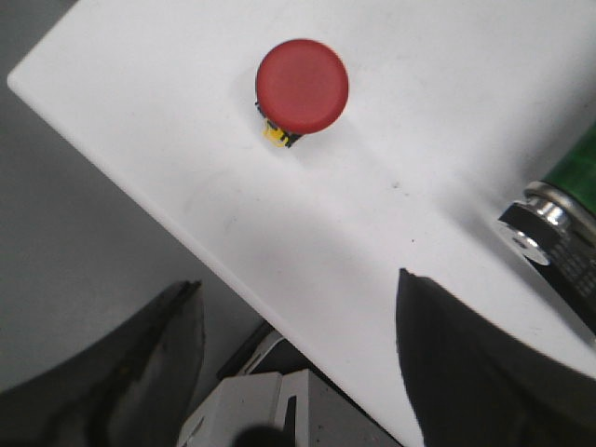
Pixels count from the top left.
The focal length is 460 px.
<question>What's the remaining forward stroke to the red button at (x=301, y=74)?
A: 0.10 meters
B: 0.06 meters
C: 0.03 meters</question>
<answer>A</answer>
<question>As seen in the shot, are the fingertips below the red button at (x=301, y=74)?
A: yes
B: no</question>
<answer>A</answer>
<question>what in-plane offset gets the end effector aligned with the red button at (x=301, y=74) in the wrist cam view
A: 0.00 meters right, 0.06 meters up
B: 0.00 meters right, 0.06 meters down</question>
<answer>A</answer>
